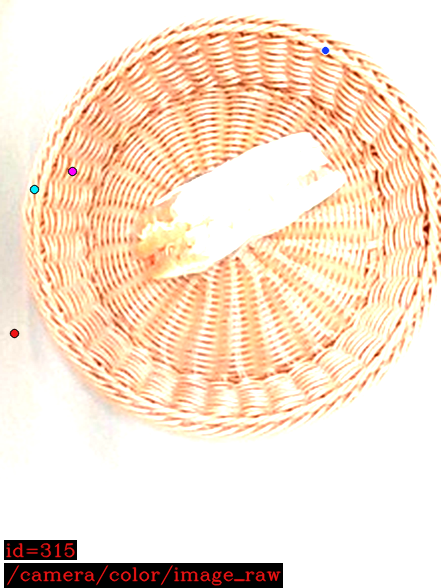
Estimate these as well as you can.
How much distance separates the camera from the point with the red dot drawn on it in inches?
23.6 inches.
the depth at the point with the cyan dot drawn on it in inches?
21.5 inches.
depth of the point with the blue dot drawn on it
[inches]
21.3 inches.
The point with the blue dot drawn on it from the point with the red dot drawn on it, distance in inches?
12.2 inches.
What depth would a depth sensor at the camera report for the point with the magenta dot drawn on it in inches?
22.3 inches.
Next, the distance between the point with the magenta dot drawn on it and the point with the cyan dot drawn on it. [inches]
1.3 inches.
